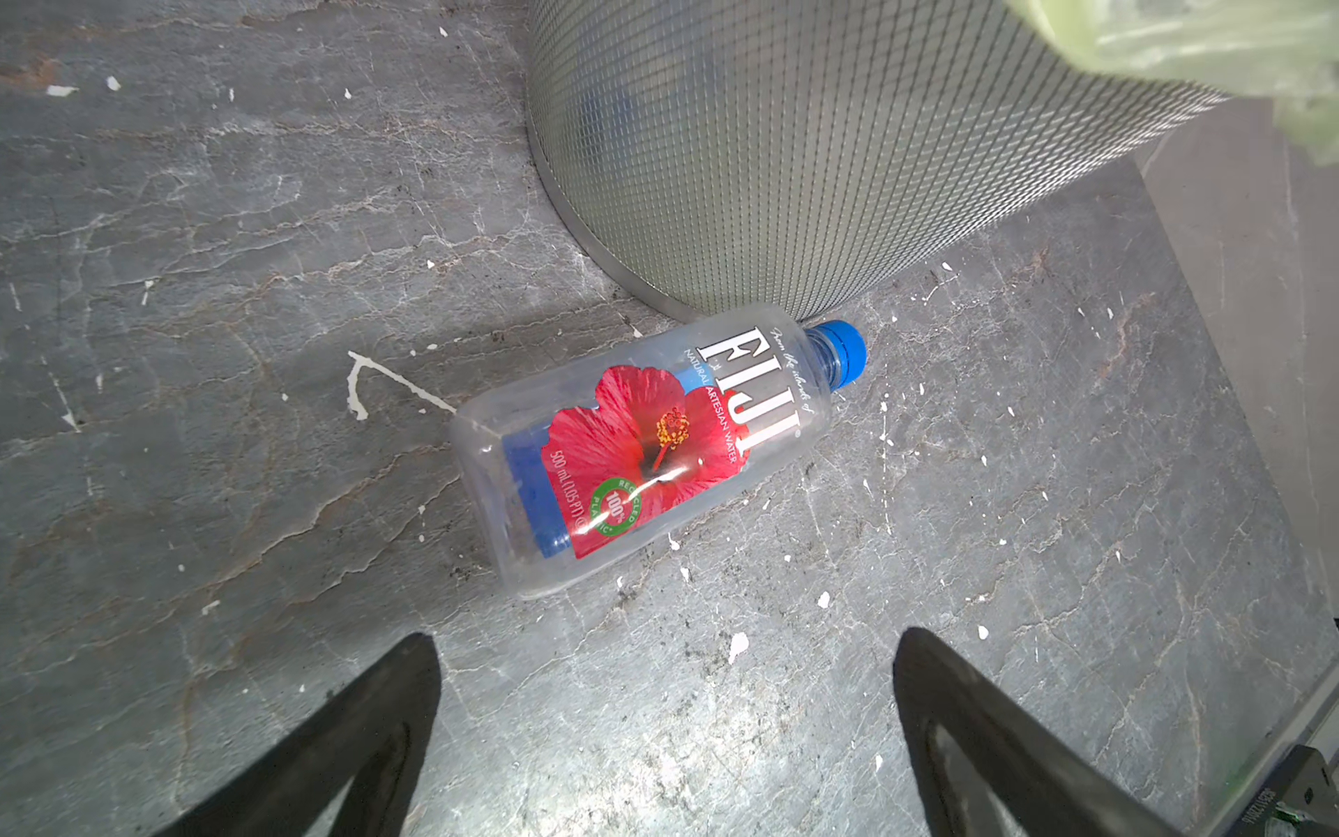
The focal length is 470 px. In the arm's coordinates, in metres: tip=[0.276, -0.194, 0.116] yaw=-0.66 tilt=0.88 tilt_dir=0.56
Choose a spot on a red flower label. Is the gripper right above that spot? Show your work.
Red flower label: pixel (644, 449)
Spot straight below the gripper: (569, 624)
Offset right in the picture ≈ 0.006 m
Offset up in the picture ≈ 0.050 m
Picture right, in the arm's axes = (cos(yaw), sin(yaw)) = (cos(-0.66), sin(-0.66)) = (0.790, -0.613)
Picture up, in the arm's axes = (-sin(yaw), cos(yaw)) = (0.613, 0.790)
Move = offset right · picture right + offset up · picture up = 0.006 · (0.790, -0.613) + 0.050 · (0.613, 0.790) = (0.035, 0.036) m
New position = tip + move = (0.276, -0.194) + (0.035, 0.036) = (0.311, -0.158) m
Length of the move = √(0.035² + 0.036²) = 0.050 m
Lined up (within 0.02 m)? 0.050 ≥ 0.02, so no
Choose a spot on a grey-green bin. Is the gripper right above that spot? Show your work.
Grey-green bin: pixel (833, 146)
Spot straight below the gripper: (569, 624)
Offset right in the picture ≈ 0.042 m
Offset up in the picture ≈ 0.124 m
Picture right, in the arm's axes = (cos(yaw), sin(yaw)) = (cos(-0.66), sin(-0.66)) = (0.790, -0.613)
Picture up, in the arm's axes = (-sin(yaw), cos(yaw)) = (0.613, 0.790)
Move = offset right · picture right + offset up · picture up = 0.042 · (0.790, -0.613) + 0.124 · (0.613, 0.790) = (0.109, 0.072) m
New position = tip + move = (0.276, -0.194) + (0.109, 0.072) = (0.385, -0.122) m
Length of the move = √(0.109² + 0.072²) = 0.131 m
Lined up (within 0.02 m)? 0.131 ≥ 0.02, so no
